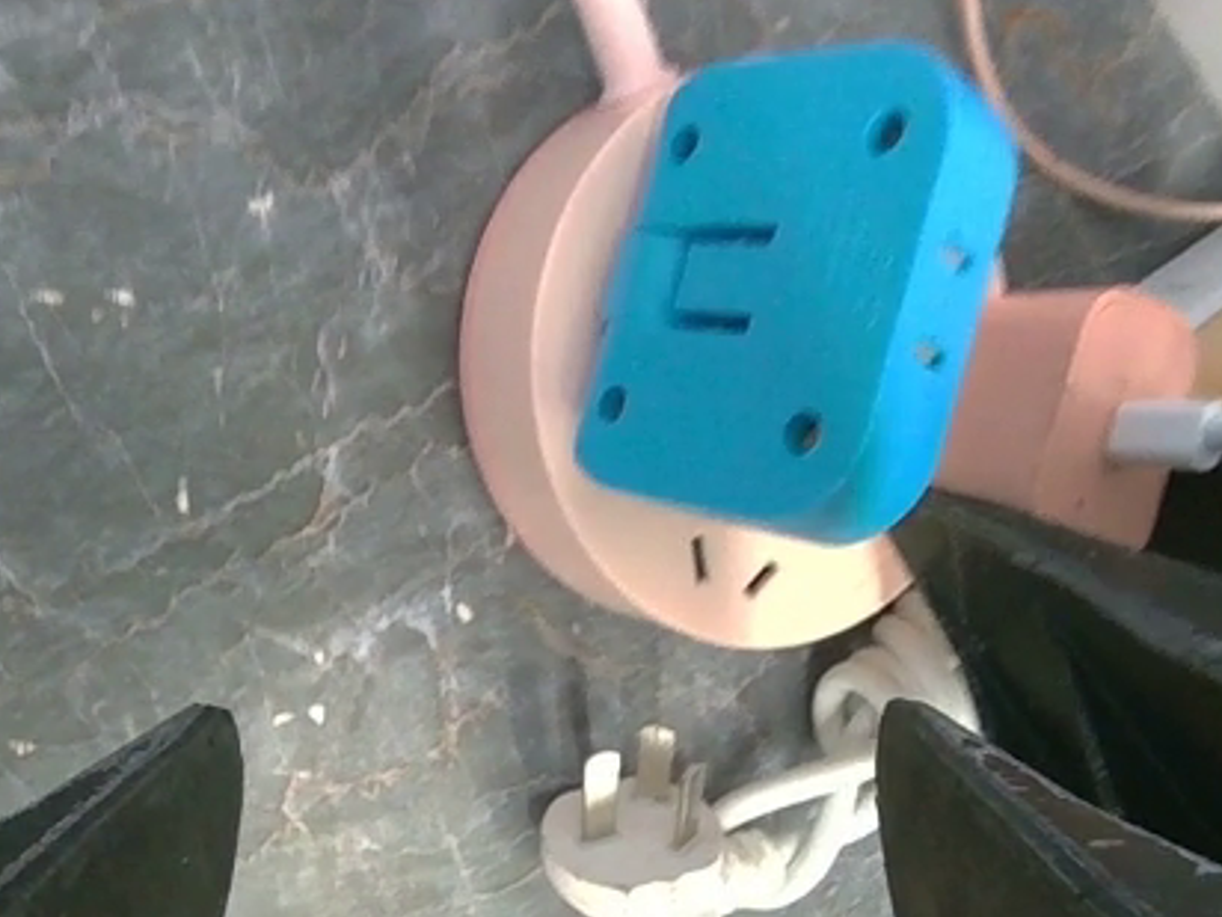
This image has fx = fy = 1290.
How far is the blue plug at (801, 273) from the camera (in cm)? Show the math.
Physical size ≈ 6.4 cm
Endpoints: (733, 518), (866, 44)
Size in the image = √((866 − 733)² + (518 − 44)²) = 492 px
Distance from the camera = focal length × physical size ÷ size in the image = 1290 × 6.4 ÷ 492 = 16.8 cm
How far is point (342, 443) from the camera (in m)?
0.215
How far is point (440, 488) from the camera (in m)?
0.225
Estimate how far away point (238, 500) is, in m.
0.209
